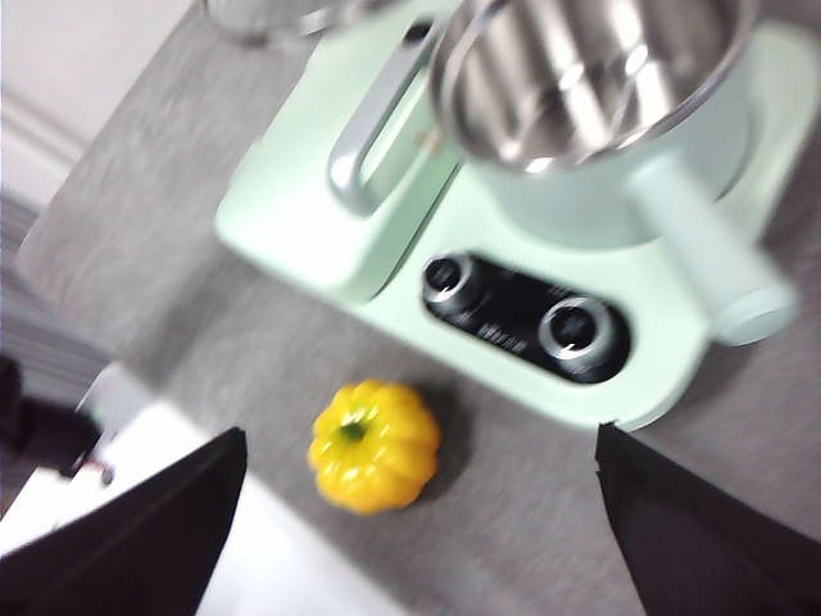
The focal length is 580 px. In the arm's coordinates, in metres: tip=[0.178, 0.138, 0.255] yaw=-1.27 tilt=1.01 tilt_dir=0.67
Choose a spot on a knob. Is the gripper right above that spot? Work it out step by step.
Knob: at (577, 333)
Going straight down, the gripper lands at: (644, 570)
Gap right in the picture ≈ 0.002 m
Gap up in the picture ≈ 0.100 m
Picture right, in the arm's axes = (cos(yaw), sin(yaw)) = (cos(-1.27), sin(-1.27)) = (0.296, -0.955)
Picture up, in the arm's axes = (-sin(yaw), cos(yaw)) = (0.955, 0.296)
Move = gap right · picture right + gap up · picture up = 0.002 · (0.296, -0.955) + 0.100 · (0.955, 0.296) = (0.096, 0.028) m
Goal = tip + move = (0.178, 0.138) + (0.096, 0.028) = (0.274, 0.166) m
Length of the move = √(0.096² + 0.028²) = 0.100 m
Lined up (within 0.02 m)? 0.100 ≥ 0.02, so no
